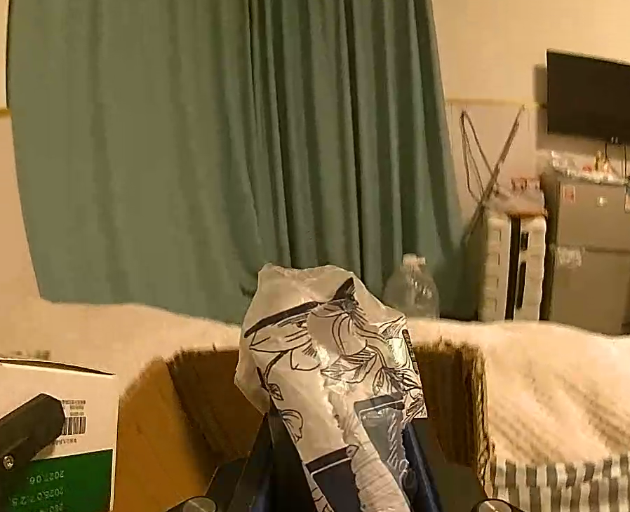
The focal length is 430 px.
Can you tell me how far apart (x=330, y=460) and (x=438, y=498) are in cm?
2.4

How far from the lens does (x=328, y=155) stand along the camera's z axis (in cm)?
226.3

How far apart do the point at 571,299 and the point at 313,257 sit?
1.394m

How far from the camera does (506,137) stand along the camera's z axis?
195.7cm

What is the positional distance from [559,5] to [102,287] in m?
2.348

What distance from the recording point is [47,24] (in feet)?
2.826

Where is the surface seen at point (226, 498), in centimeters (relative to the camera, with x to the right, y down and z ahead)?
(-1.9, 5.0, 7.9)

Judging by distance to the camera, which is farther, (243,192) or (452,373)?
(243,192)

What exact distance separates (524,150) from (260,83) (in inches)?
55.24

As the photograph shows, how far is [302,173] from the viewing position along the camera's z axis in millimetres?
2346

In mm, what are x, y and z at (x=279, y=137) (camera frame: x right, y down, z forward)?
(-198, -649, 2307)

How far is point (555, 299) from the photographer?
1692mm

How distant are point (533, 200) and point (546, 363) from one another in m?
1.510

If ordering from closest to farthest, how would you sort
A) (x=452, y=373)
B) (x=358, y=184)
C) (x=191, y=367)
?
1. (x=452, y=373)
2. (x=191, y=367)
3. (x=358, y=184)

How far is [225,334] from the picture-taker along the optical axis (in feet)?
2.148

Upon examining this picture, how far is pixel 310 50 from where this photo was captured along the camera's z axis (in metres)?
2.147

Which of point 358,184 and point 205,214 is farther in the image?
point 358,184

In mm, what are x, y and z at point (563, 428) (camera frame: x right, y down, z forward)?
(237, 160, 340)

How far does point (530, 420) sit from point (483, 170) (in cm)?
189.3

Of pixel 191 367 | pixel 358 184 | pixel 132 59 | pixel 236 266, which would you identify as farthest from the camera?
pixel 358 184

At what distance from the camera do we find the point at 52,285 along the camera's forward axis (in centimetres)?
95.3

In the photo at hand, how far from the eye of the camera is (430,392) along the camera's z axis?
29.0cm

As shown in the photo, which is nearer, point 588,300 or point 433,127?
point 588,300
